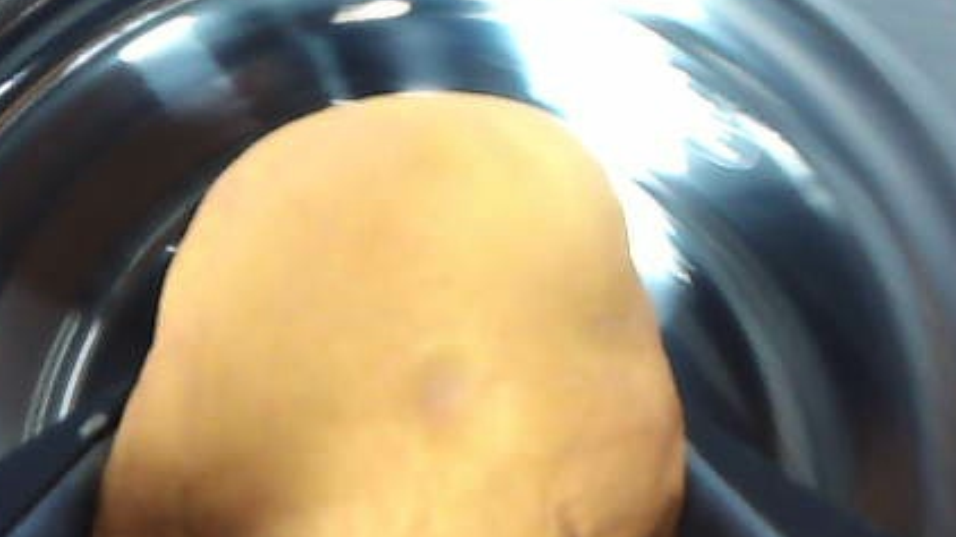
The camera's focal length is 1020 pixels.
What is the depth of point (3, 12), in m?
0.213
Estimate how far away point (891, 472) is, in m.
0.182
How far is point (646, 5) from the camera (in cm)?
19.5
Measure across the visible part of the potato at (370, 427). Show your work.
Physical size ~ 5.6 cm
Edge pixels: (121, 427), (680, 427)
Size in pixels = 680 - 121 = 559 px
